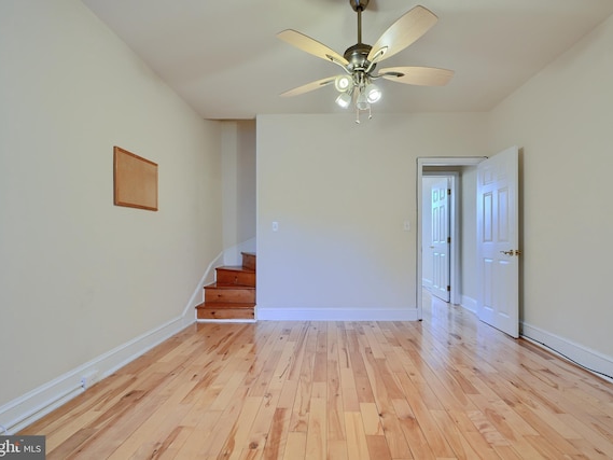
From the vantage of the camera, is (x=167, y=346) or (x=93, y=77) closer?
(x=93, y=77)

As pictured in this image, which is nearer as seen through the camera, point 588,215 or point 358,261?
point 588,215

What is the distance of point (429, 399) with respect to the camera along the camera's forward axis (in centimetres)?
193

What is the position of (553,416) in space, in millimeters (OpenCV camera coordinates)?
(1400, 1055, 1723)

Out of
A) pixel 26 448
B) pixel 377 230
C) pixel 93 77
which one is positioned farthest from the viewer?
pixel 377 230

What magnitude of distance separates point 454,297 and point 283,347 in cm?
310

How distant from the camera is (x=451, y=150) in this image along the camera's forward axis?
12.7 feet

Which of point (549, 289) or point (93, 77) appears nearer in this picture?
point (93, 77)

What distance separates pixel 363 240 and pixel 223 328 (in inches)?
77.1

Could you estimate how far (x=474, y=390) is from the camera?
2.03 meters

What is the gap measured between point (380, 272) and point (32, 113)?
343 cm

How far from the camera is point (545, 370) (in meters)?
2.34

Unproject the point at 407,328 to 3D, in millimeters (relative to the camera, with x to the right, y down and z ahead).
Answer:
(1160, 1116, 3517)

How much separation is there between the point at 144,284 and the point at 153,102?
66.5 inches

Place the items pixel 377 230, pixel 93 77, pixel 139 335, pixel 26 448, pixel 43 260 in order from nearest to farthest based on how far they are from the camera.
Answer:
pixel 26 448, pixel 43 260, pixel 93 77, pixel 139 335, pixel 377 230

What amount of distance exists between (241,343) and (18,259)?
6.17 ft

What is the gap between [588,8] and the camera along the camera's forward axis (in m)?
2.06

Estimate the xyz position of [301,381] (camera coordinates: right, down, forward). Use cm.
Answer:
(-3, 107, 220)

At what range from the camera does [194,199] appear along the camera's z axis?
3.87 meters

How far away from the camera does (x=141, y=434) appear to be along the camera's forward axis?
5.33 feet

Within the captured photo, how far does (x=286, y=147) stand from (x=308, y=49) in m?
1.98

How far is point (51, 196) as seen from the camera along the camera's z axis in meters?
1.90

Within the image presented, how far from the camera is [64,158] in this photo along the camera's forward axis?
78.7 inches
